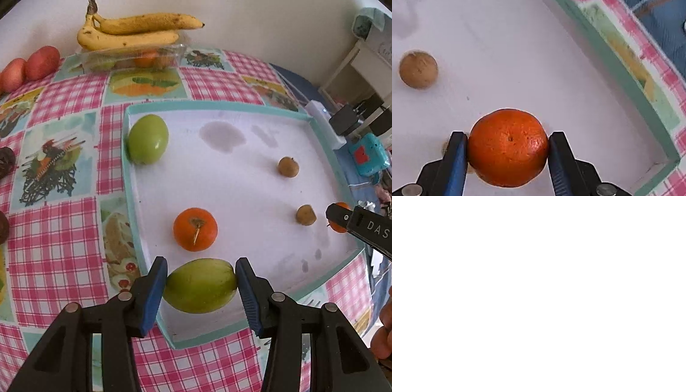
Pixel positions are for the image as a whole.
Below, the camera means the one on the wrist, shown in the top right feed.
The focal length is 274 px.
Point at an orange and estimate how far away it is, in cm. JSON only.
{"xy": [508, 147], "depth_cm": 10.6}
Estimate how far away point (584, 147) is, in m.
0.164
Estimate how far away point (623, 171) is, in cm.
15.6
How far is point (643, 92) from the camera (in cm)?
14.6
